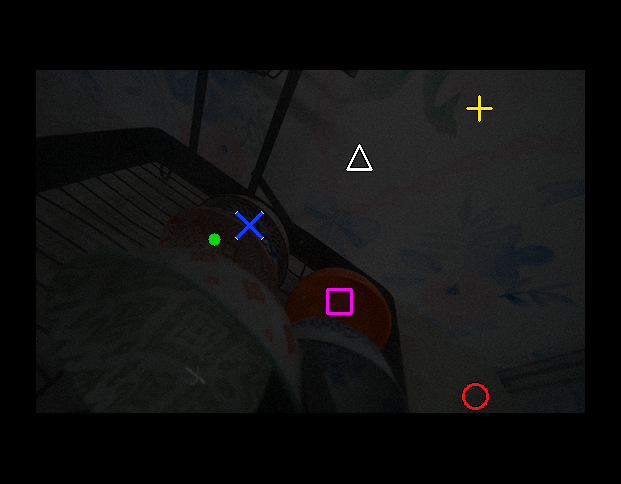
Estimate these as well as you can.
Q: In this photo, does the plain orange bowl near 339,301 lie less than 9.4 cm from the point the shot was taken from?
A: No
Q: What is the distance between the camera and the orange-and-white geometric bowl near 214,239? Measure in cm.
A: About 21.3 cm
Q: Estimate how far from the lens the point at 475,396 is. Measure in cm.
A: About 34.2 cm
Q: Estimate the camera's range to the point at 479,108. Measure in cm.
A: About 23.7 cm
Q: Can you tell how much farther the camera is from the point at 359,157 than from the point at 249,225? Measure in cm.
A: About 14.4 cm
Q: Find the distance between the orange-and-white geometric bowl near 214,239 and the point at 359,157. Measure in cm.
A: About 24.0 cm
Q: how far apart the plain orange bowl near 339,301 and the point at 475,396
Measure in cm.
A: About 35.0 cm
